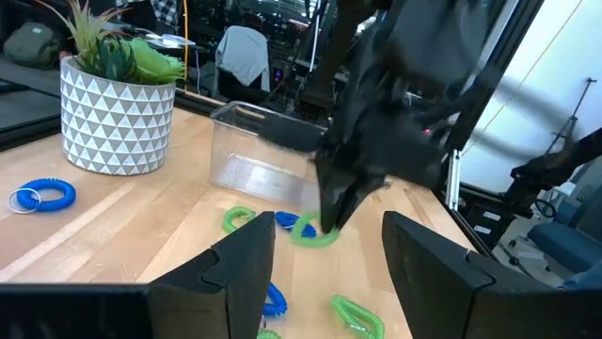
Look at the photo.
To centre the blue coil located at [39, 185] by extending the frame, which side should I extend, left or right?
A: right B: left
B: left

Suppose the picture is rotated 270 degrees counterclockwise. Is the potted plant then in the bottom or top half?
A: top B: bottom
A: top

